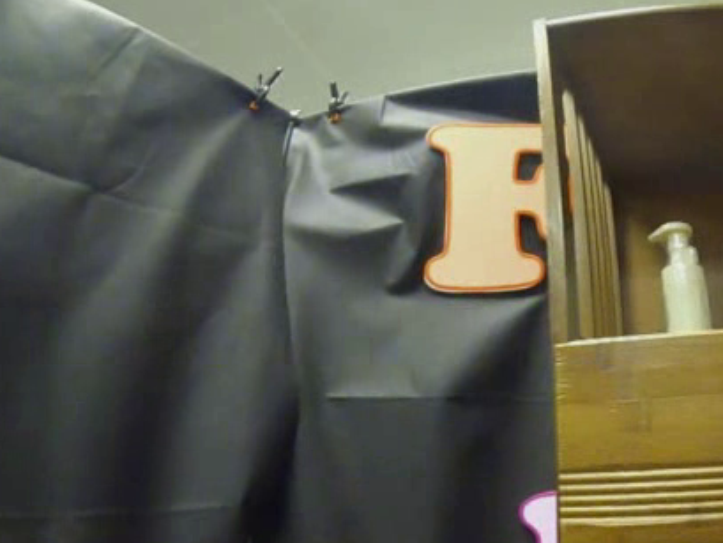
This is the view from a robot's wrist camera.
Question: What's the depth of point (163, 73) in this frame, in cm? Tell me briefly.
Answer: Maybe 69.0 cm.

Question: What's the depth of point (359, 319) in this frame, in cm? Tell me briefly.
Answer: Maybe 77.4 cm.

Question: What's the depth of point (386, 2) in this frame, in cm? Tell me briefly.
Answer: Maybe 151.7 cm.

